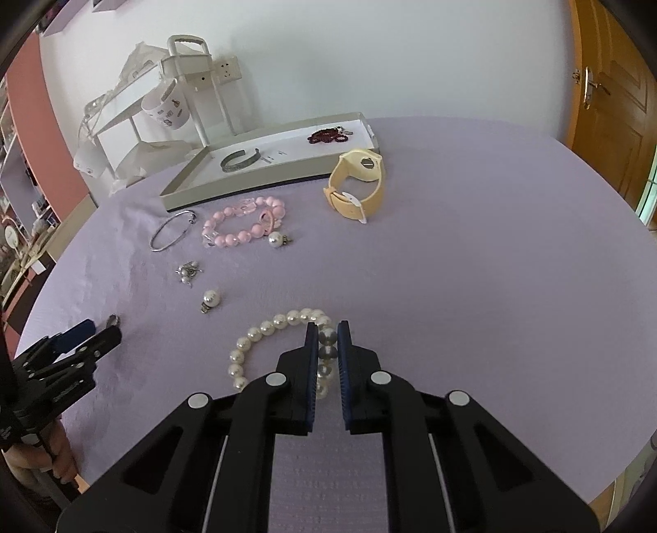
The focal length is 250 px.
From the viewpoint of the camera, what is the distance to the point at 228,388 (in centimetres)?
13.2

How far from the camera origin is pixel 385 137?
0.343 m

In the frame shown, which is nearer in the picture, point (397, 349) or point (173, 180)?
point (397, 349)

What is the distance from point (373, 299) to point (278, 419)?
0.111 metres

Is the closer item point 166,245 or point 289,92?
point 166,245

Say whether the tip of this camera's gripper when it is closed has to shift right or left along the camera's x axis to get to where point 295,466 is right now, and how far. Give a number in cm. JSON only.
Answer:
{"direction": "left", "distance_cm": 1.8}

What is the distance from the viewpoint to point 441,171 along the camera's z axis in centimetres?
25.3

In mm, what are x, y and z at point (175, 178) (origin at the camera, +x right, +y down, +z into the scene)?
(-237, -137, 323)

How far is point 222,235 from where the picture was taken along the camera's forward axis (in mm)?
223

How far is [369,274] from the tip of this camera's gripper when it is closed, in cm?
6.2

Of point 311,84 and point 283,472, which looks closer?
point 283,472

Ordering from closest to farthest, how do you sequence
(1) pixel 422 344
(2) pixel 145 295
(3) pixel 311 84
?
(1) pixel 422 344 → (2) pixel 145 295 → (3) pixel 311 84

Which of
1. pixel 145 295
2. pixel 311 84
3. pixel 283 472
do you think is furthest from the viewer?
pixel 311 84

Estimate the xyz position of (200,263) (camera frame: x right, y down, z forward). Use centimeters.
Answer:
(-11.8, -0.3, 21.4)

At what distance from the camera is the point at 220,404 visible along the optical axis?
6.5 centimetres

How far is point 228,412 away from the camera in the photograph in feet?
0.204

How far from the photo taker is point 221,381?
13.6cm

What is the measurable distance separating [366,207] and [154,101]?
53.5cm

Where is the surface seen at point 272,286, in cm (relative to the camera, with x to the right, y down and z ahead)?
(-4.0, 1.5, 18.1)

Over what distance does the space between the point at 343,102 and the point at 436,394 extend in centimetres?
81.9

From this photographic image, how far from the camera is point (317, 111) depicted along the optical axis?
0.707 meters

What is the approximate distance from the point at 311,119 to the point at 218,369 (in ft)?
1.338

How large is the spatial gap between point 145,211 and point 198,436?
16.37 inches

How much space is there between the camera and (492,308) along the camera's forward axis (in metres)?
0.139

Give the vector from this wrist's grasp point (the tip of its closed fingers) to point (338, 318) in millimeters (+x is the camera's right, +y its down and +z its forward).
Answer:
(5, -4, 26)

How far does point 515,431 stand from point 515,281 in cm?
10.7

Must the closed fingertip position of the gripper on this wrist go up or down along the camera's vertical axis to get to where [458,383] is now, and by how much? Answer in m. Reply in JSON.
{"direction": "down", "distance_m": 0.028}
